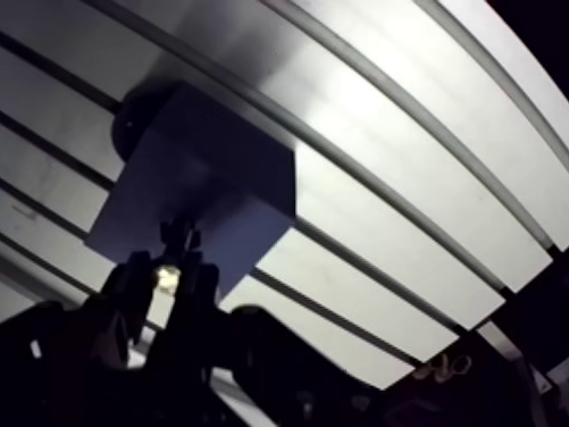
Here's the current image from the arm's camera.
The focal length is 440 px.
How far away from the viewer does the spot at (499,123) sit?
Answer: 9.1 in.
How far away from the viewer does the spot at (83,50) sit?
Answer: 8.4 in.
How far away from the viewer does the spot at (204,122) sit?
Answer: 7.9 in.
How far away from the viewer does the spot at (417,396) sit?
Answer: 79.2 in.
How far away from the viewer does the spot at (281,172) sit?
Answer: 8.4 in.
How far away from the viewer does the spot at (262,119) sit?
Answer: 9.3 in.
